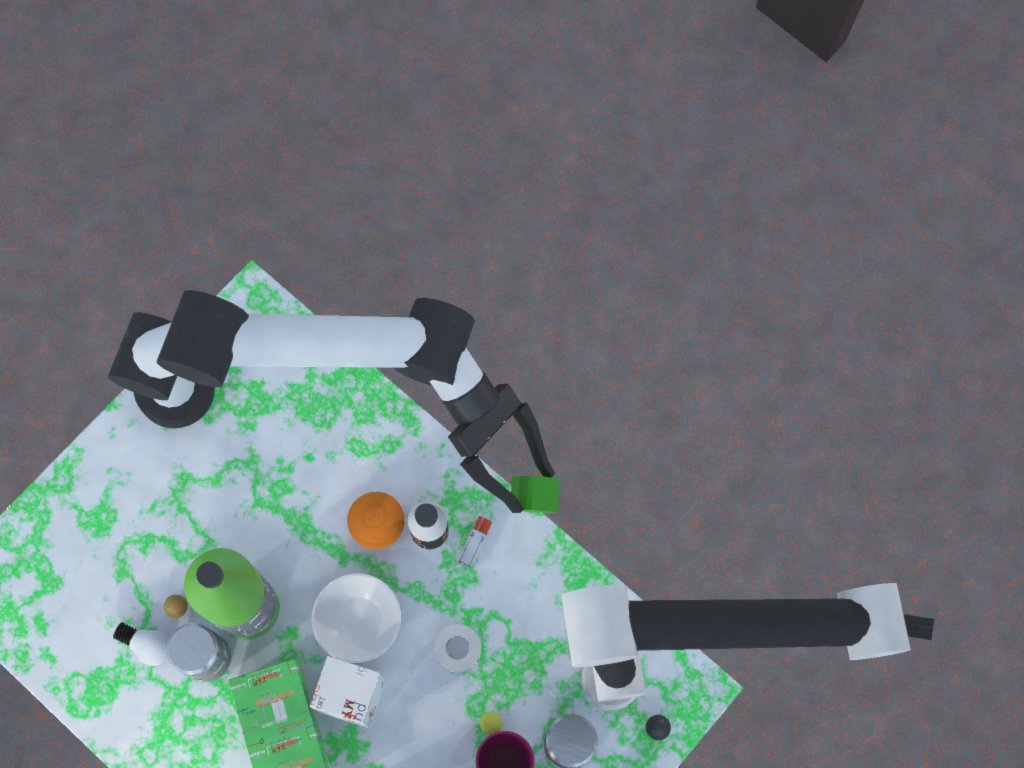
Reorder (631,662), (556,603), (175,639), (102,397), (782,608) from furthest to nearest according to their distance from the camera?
(102,397) → (556,603) → (175,639) → (631,662) → (782,608)

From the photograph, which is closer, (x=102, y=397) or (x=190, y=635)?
(x=190, y=635)

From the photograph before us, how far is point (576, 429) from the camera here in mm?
3221

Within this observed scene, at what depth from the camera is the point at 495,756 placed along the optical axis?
2164 mm

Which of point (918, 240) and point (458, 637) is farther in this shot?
point (918, 240)

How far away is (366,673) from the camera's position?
2079 millimetres

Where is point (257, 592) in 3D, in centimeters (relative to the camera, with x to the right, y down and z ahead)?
(-31.6, 25.9, 201.3)

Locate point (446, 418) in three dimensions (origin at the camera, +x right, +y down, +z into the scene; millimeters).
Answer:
(-130, 69, 3224)

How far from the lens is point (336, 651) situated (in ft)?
7.151

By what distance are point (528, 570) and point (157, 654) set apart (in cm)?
51.0

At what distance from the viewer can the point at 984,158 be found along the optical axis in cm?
338.2

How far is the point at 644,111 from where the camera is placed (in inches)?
133.90

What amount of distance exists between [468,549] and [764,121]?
1528mm

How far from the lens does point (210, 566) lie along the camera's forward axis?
1918mm

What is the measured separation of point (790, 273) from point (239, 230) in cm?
112.9

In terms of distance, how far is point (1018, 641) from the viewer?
3121 millimetres

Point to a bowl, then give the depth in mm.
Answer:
(356, 618), 2210 mm

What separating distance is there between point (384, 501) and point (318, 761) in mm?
351
